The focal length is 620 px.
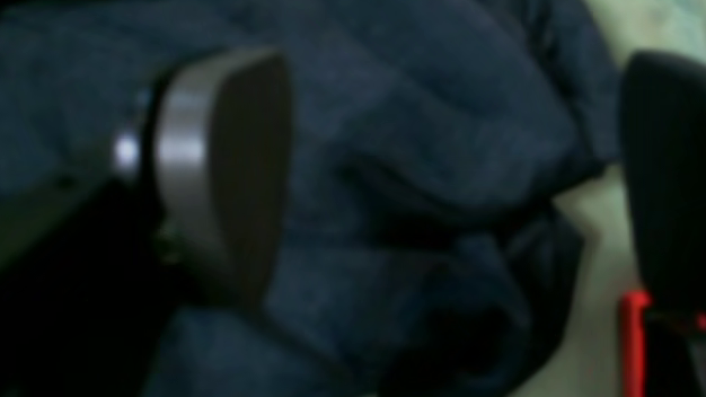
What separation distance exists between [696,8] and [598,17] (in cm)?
3.9

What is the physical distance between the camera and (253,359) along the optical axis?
6.34 inches

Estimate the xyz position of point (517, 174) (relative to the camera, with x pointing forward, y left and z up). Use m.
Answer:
(0.163, -0.045, 0.006)

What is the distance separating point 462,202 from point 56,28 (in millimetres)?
110

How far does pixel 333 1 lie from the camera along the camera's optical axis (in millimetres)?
166

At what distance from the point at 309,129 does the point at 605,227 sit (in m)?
0.098

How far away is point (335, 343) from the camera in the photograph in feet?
0.525

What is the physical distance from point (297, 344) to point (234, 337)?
0.61 inches

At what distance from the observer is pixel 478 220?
0.163 meters

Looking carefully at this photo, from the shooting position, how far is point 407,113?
0.164 metres

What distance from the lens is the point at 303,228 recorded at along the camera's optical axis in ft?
0.542

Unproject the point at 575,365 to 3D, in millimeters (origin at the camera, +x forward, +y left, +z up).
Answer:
(186, -68, -51)

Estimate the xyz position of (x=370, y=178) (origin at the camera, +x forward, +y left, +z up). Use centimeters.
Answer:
(16.2, -0.5, 0.5)

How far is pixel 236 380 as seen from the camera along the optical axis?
0.162 m

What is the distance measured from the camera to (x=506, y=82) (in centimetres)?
16.2

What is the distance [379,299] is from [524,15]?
9.0 centimetres

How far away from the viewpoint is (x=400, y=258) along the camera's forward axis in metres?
0.164
